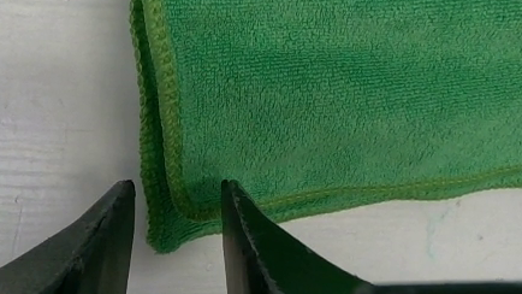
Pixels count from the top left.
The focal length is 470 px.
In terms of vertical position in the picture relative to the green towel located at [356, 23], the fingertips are further down.
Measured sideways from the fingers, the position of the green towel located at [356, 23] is 6 cm right.
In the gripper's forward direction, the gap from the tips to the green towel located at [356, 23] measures 5 cm.
